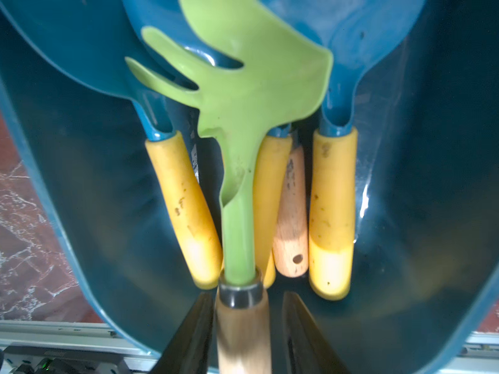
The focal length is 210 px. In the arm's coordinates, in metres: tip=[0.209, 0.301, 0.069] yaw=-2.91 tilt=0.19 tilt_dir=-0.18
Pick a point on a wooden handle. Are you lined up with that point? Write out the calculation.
Wooden handle: at (290, 240)
Spot straight below the gripper: (262, 228)
Gap right in the image ~ 0.018 m
Gap up in the image ~ 0.010 m (measured in the arm's xy plane; from this camera angle, the point appears below the landing spot)
Image right, in the arm's axes = (cos(yaw), sin(yaw)) = (cos(-2.91), sin(-2.91)) = (-0.973, -0.230)
Image up, in the arm's axes = (-sin(yaw), cos(yaw)) = (0.230, -0.973)
Move = gap right * image right + gap up * image up = 0.018 * (-0.973, -0.230) + 0.010 * (0.230, -0.973) = (-0.015, -0.014) m
New position = tip + move = (0.209, 0.301) + (-0.015, -0.014) = (0.194, 0.287) m
Length of the move = sqrt((-0.015)**2 + (-0.014)**2) = 0.021 m
Lined up (within 0.02 m)? 0.021 >= 0.02, so no
